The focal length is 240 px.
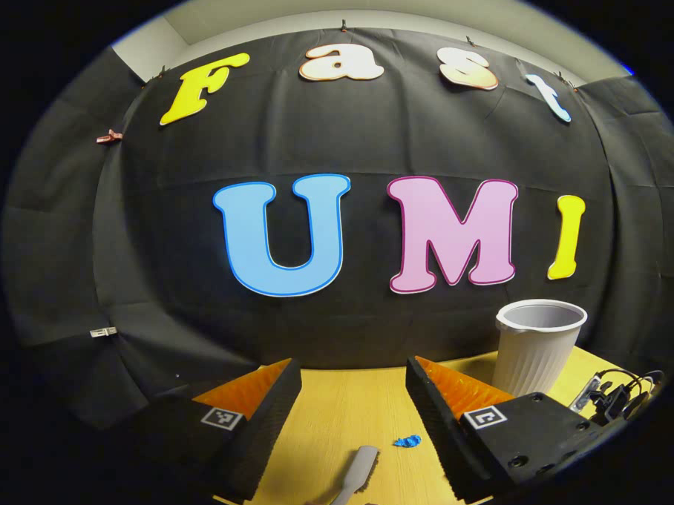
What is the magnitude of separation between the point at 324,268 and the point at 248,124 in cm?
41.7

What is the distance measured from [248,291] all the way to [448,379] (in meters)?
0.511

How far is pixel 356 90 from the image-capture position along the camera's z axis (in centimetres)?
43.0

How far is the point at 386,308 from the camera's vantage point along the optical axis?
1.748 feet

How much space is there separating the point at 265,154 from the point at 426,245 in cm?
41.3

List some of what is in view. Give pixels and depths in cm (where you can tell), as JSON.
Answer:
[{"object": "grey plastic broom", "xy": [353, 475]}, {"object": "yellow wood-grain desktop", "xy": [338, 420], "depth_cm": 43.3}]

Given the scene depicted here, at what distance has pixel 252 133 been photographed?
446 millimetres

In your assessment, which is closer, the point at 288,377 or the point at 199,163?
the point at 288,377

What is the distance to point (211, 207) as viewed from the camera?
483mm

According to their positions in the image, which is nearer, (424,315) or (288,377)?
(288,377)

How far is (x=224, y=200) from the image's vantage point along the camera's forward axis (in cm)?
47.1

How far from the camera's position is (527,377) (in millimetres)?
301

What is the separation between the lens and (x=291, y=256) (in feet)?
1.659

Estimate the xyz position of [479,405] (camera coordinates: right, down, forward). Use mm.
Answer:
(58, 73, 66)

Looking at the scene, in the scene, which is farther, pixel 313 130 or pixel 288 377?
pixel 313 130

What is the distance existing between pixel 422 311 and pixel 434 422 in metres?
0.498

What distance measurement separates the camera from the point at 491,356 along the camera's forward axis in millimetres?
574

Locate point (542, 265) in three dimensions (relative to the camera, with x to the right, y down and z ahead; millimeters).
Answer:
(565, 39, 471)
